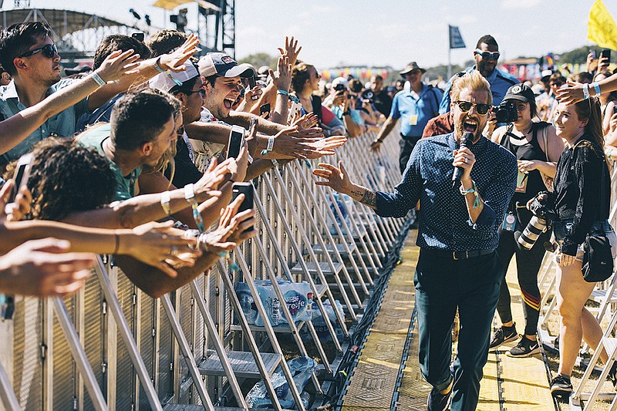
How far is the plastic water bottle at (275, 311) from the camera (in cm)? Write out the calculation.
Opposite edges: (275, 296), (275, 326)
Physical size ≈ 21.1 cm
Apparent size = 326 − 296 = 30 px
Focal length ≈ 770 px
Depth = focal length × physical size / apparent size = 770 × 21.1 / 30 = 541.6 cm
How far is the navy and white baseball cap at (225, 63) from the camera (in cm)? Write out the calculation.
Opposite edges: (197, 65), (251, 66)
Physical size ≈ 34.6 cm
Apparent size = √((251 − 197)² + (66 − 65)²) = 54 px
Depth = focal length × physical size / apparent size = 770 × 34.6 / 54 = 493.4 cm
